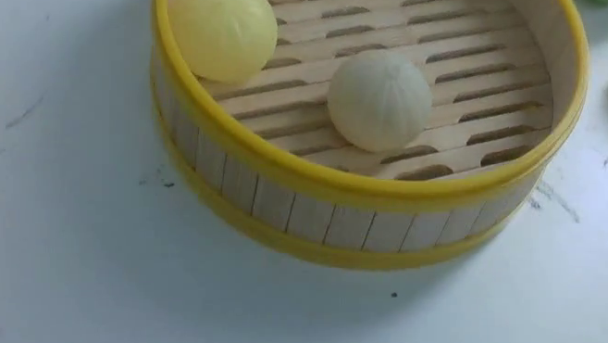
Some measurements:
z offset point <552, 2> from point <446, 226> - 6.2 cm
